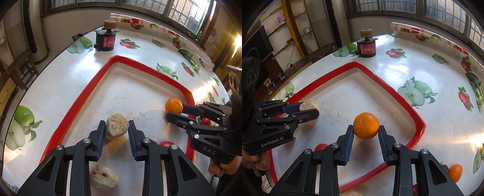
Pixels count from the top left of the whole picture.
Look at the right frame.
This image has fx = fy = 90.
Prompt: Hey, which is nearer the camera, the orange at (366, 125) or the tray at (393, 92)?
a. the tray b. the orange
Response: b

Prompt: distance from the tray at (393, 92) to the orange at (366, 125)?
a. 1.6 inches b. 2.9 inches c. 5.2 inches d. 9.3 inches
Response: b

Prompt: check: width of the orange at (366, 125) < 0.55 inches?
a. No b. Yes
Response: a

